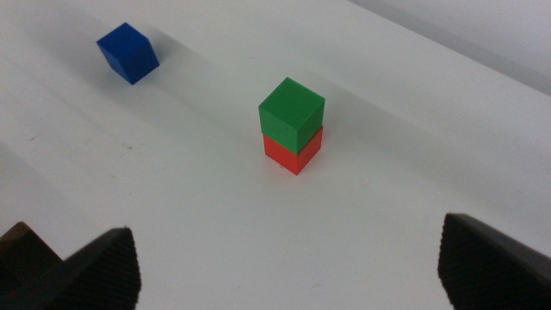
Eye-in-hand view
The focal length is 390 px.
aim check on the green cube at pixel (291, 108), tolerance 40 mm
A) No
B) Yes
B
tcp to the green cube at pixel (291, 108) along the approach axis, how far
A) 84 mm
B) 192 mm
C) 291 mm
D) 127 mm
C
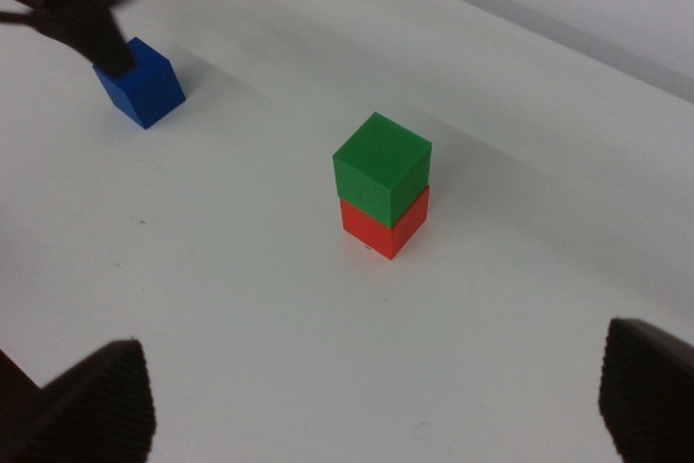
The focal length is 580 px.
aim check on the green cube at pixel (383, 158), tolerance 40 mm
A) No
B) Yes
B
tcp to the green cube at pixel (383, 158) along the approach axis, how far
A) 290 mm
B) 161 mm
A
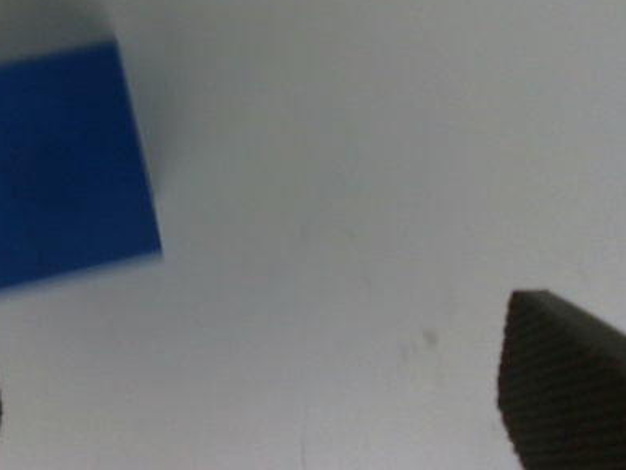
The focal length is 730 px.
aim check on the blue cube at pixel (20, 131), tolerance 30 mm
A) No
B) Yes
A
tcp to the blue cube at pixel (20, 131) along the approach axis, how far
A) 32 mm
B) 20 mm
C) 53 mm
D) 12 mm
C
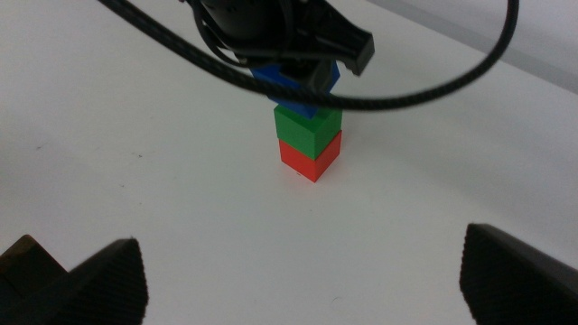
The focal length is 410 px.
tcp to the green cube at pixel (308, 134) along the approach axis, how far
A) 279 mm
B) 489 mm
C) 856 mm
A
